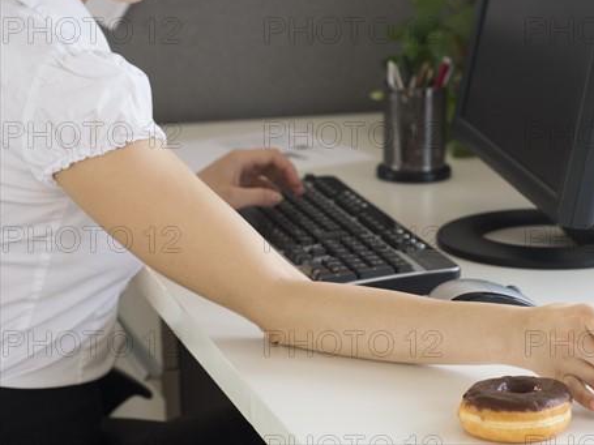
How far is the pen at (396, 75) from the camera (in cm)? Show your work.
Edges: (389, 60), (399, 91)
True span parallel to the image plane ≈ 4.5 cm
Span in pixels = √((399 − 389)² + (91 − 60)²) = 33 px
Focal length ≈ 1780 px
Distance = focal length × true span ÷ span in pixels = 1780 × 4.5 ÷ 33 = 242.7 cm
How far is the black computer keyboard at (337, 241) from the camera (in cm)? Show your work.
Edges: (240, 211), (459, 275)
True span parallel to the image plane ≈ 25.8 cm
Span in pixels = √((459 − 240)² + (275 − 211)²) = 228 px
Distance = focal length × true span ÷ span in pixels = 1780 × 25.8 ÷ 228 = 201.4 cm
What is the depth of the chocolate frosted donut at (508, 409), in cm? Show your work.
Edges: (457, 409), (572, 409)
True span parallel to the image plane ≈ 9.9 cm
Span in pixels = 572 − 457 = 115 px
Distance = focal length × true span ÷ span in pixels = 1780 × 9.9 ÷ 115 = 153.2 cm
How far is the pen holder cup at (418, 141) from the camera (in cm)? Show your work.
Edges: (414, 89), (414, 183)
True span parallel to the image plane ≈ 12.7 cm
Span in pixels = 183 − 89 = 94 px
Distance = focal length × true span ÷ span in pixels = 1780 × 12.7 ÷ 94 = 240.5 cm
